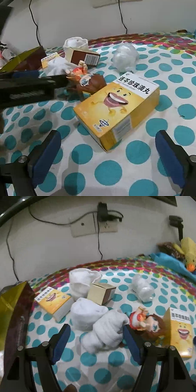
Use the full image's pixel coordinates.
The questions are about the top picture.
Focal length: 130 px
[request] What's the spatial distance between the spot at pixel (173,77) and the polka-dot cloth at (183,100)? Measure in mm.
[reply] 52 millimeters
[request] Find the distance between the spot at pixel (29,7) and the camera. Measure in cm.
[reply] 42.3 centimeters
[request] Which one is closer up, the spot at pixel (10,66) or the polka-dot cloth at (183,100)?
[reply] the polka-dot cloth at (183,100)
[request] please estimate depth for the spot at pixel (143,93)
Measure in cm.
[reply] 12.8 centimeters
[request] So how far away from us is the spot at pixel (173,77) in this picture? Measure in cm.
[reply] 17.8 centimeters
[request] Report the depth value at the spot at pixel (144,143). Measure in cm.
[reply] 11.8 centimeters
